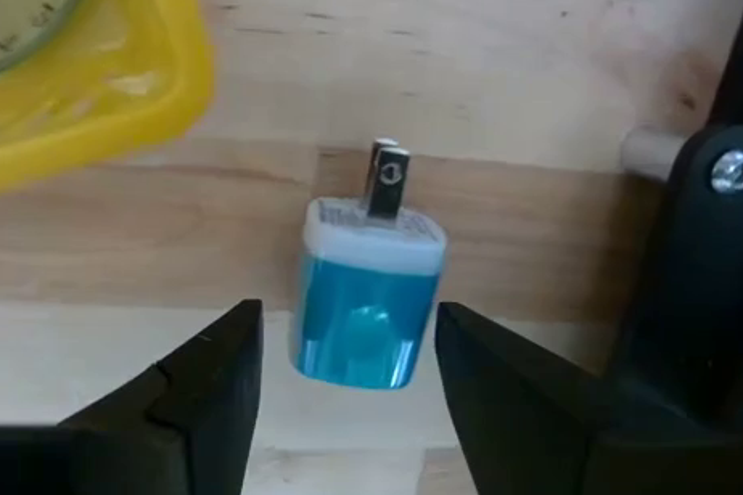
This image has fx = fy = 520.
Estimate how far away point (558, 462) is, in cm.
6.3
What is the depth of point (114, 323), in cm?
13.0
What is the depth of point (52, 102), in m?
0.110
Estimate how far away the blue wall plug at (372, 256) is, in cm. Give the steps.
Physical size ~ 4.9 cm
Opposite edges: (354, 385), (388, 148)
Size in pixels = sqrt((388 - 354)**2 + (385 - 148)**2) = 239 px
Depth = focal length * physical size / size in pixels = 520 * 4.9 / 239 = 10.7 cm
